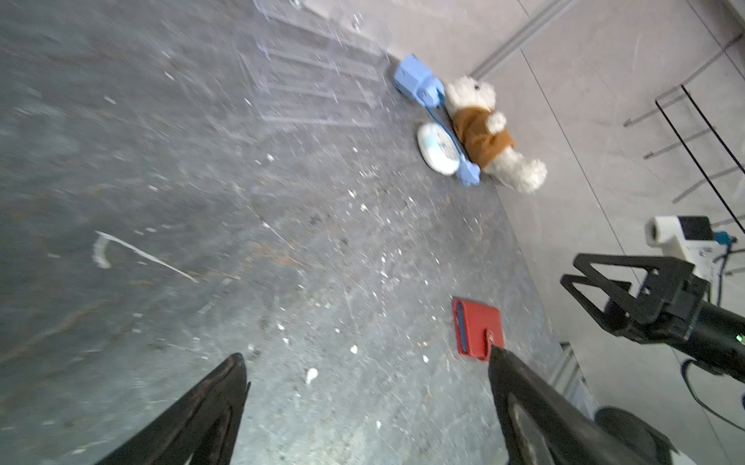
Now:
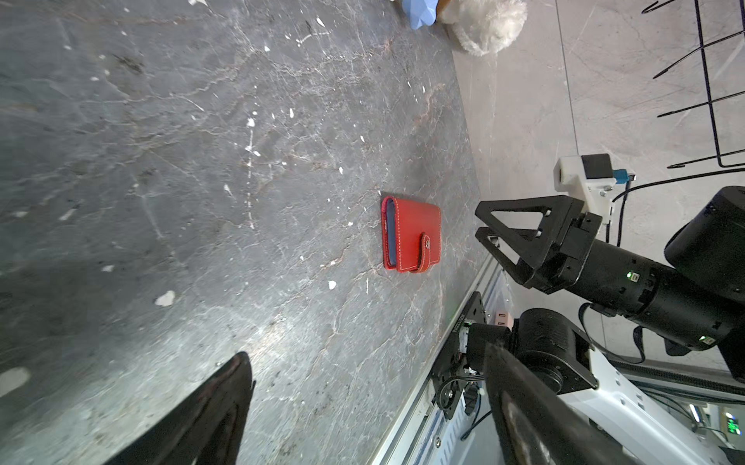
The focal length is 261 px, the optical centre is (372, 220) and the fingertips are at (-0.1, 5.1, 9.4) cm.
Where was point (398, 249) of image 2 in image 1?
[468, 340]
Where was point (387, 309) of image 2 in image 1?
[464, 388]
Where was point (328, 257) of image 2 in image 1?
[422, 339]
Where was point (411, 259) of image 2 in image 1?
[479, 348]
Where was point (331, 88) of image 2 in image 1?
[418, 234]
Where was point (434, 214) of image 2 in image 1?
[495, 315]
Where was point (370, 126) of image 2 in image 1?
[441, 253]
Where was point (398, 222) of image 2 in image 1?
[466, 319]
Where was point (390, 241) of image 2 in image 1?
[462, 333]
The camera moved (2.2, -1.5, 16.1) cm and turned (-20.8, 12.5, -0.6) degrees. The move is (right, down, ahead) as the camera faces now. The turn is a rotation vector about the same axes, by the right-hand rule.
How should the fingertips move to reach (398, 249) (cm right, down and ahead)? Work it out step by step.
In image 1: (468, 340)
Lens distortion: small, but non-square pixels can throw off triangulation
Estimated depth ≈ 27.6 cm
Right of the camera ≈ 2.8 cm
Down from the camera ≈ 2.9 cm
From the fingertips = (right, down, depth) - fingertips = (2.8, 2.9, 27.6) - (-0.1, 5.1, 9.4) = (2.9, -2.2, 18.2) cm
Between the fingers? no
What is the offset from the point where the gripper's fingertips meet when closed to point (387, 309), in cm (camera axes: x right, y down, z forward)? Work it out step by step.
In image 1: (464, 388)
Lens distortion: small, but non-square pixels can throw off triangulation
Estimated depth ≈ 27.4 cm
Right of the camera ≈ 1.6 cm
Down from the camera ≈ 8.8 cm
From the fingertips = (right, down, depth) - fingertips = (1.6, 8.8, 27.4) - (-0.1, 5.1, 9.4) = (1.7, 3.7, 18.0) cm
Between the fingers? no
